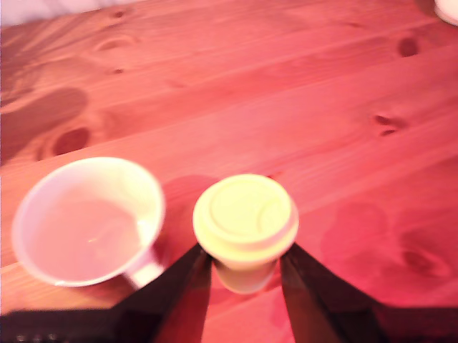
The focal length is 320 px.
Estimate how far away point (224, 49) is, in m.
0.396
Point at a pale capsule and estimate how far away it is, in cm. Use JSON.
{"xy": [245, 222], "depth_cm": 9.5}
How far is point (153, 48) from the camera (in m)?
0.397
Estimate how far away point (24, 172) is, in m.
0.295
